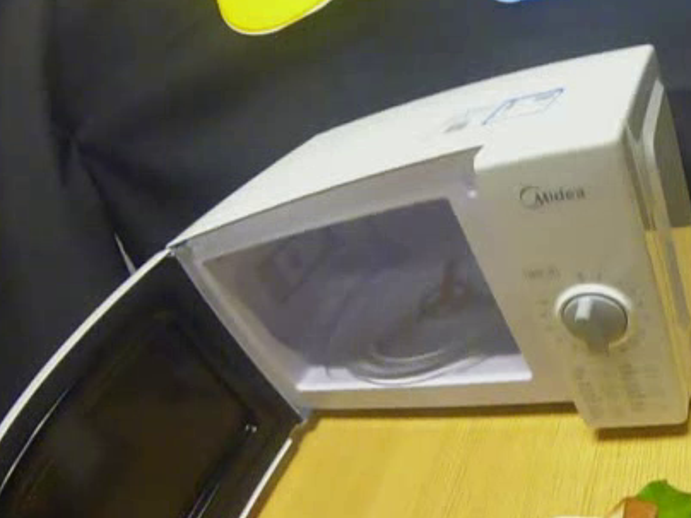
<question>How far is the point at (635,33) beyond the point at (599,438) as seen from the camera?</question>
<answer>Approximately 5.4 inches</answer>
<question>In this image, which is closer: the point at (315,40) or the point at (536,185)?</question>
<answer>The point at (536,185)</answer>
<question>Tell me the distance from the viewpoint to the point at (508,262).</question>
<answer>Approximately 11.7 inches</answer>
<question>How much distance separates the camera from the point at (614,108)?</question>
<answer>Approximately 10.4 inches</answer>
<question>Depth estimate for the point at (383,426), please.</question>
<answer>Approximately 20.5 inches</answer>
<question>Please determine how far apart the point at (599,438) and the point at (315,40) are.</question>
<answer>Approximately 25.1 inches</answer>
